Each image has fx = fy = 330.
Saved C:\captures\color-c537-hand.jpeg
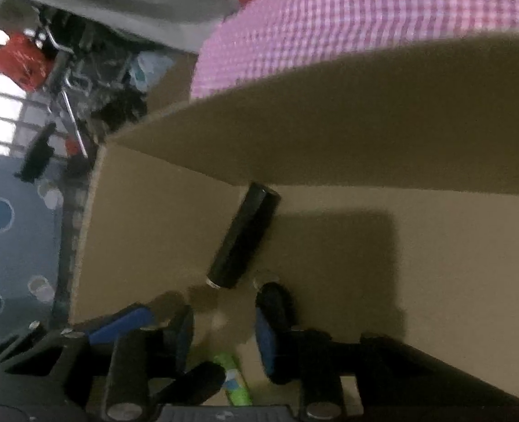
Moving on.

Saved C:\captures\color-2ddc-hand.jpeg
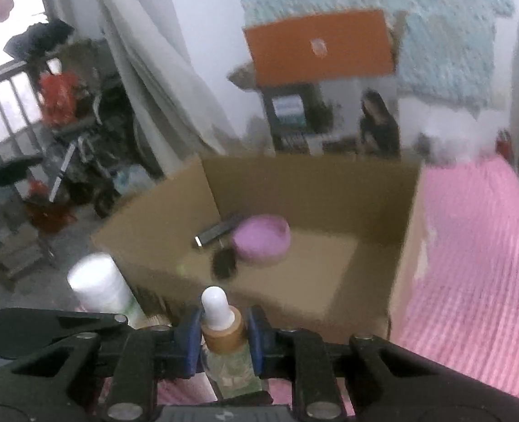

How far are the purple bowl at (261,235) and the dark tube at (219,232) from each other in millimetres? 61 millimeters.
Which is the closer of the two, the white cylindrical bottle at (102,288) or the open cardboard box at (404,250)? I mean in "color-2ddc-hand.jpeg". The open cardboard box.
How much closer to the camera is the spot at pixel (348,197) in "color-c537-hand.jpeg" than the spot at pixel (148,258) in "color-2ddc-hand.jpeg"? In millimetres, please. 210 millimeters.
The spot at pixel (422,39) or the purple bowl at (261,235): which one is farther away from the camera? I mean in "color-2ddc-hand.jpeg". The spot at pixel (422,39).
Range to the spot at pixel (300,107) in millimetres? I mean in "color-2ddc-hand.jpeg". 1045 millimeters.
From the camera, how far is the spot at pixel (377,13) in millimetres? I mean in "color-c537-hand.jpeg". 196 millimeters.
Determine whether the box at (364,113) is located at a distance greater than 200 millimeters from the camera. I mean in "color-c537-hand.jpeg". Nope.
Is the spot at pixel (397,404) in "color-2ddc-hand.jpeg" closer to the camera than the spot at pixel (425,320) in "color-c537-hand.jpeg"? Yep.
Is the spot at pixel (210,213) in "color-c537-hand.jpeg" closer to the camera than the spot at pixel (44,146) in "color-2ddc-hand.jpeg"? Yep.
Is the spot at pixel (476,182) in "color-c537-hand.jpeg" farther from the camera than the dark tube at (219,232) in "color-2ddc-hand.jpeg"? Nope.
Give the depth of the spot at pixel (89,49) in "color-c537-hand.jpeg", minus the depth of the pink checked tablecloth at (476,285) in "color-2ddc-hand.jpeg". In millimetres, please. 866 millimeters.
